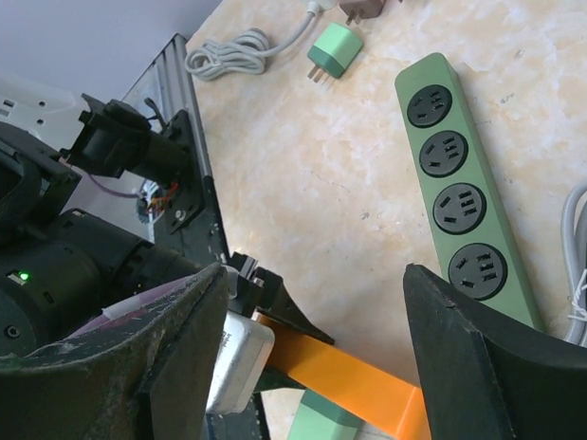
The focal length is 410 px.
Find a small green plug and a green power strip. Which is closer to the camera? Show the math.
Small green plug: at (335, 49), depth ≈ 41.0 cm
Green power strip: at (463, 203), depth ≈ 27.3 cm
Comparison: 27.3 < 41.0
Closer to the camera: green power strip
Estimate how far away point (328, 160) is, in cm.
40.5
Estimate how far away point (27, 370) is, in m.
0.05
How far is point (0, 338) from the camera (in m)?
0.17
